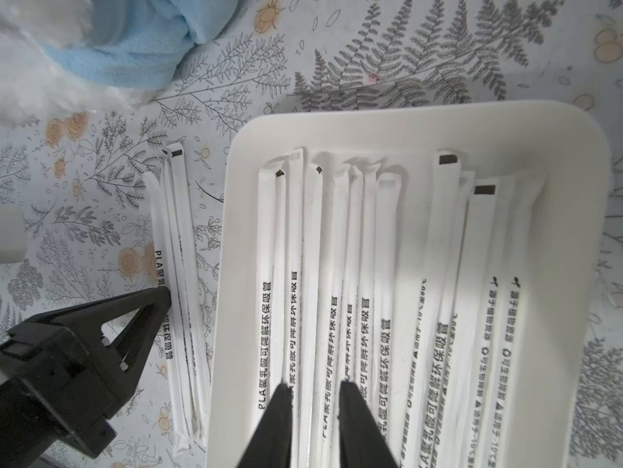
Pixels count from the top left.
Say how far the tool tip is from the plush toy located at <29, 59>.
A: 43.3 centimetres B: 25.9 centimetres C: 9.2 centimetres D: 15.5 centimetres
B
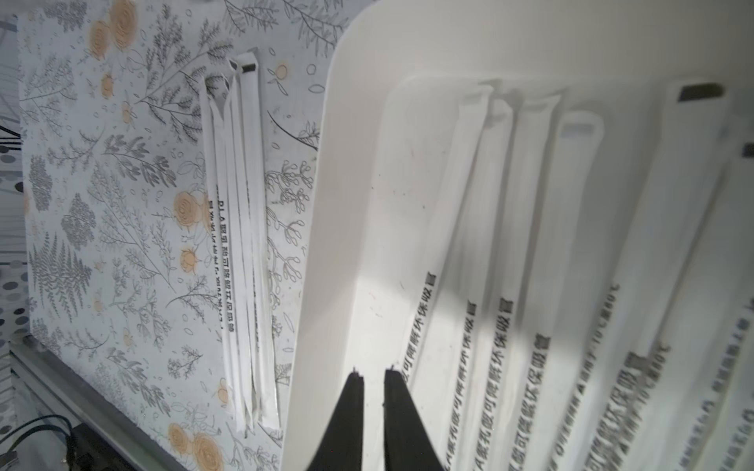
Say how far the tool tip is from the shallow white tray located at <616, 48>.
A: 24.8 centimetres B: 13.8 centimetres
B
